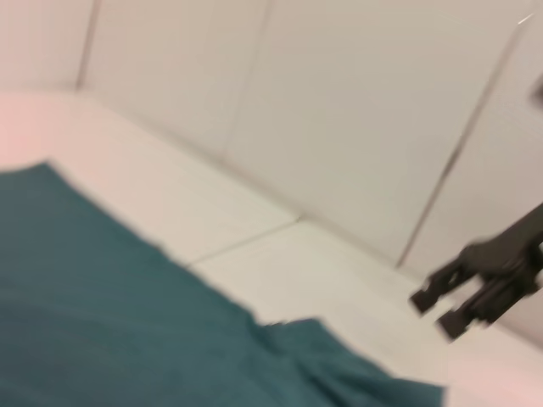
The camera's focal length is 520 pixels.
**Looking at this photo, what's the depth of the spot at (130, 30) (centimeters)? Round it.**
104 cm

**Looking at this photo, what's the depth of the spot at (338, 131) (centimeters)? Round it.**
85 cm

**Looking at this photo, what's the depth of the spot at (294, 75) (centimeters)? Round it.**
87 cm

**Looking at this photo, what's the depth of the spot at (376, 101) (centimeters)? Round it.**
80 cm

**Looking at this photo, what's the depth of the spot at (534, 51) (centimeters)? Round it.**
67 cm

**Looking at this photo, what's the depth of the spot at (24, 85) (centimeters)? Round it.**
102 cm

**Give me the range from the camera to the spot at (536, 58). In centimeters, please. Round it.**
68 cm

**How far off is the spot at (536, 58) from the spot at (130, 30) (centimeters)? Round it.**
74 cm

